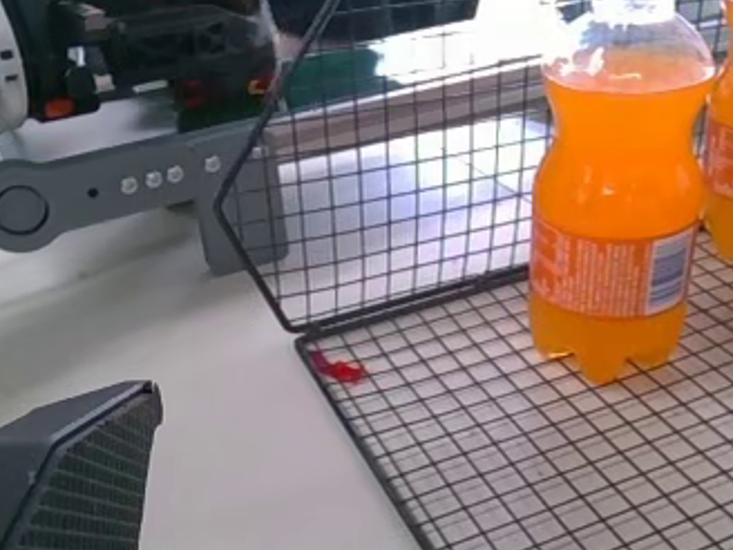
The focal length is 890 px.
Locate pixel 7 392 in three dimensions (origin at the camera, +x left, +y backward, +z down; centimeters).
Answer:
(15.5, -38.2, 5.1)

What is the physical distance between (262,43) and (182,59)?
0.141 feet

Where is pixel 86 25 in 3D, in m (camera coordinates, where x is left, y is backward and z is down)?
(0.119, -0.389, -0.105)

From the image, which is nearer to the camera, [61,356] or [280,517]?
[280,517]

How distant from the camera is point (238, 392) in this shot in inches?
14.41

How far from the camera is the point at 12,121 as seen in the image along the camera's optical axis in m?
0.392

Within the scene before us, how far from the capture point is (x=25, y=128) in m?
0.431

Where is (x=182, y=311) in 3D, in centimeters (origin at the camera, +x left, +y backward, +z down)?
(8.8, -42.7, 1.8)

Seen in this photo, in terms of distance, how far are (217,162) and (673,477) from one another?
0.822 feet

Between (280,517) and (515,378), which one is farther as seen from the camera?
(515,378)

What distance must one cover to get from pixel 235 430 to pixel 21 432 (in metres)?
0.270

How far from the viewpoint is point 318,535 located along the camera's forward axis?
0.951 ft

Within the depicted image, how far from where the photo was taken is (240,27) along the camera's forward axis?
425mm

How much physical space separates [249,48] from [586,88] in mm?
187

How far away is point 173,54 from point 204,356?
13.7 centimetres

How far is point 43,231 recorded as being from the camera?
0.401m

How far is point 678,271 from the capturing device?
1.071ft

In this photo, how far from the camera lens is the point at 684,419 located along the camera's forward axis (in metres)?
0.328

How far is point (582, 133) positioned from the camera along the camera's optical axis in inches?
12.16

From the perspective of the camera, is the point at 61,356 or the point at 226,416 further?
the point at 61,356

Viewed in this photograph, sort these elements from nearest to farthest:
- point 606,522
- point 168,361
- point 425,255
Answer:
point 606,522, point 168,361, point 425,255

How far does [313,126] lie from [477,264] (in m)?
0.107

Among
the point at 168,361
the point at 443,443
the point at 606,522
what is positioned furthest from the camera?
the point at 168,361
